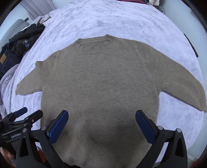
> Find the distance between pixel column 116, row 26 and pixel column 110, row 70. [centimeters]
23 centimeters
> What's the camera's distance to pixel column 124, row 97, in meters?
0.20 meters
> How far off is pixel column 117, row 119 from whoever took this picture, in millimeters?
190 millimeters
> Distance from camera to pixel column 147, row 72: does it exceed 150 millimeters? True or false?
true
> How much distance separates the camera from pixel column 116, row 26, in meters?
0.27 meters
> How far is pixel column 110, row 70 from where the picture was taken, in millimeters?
229 millimeters
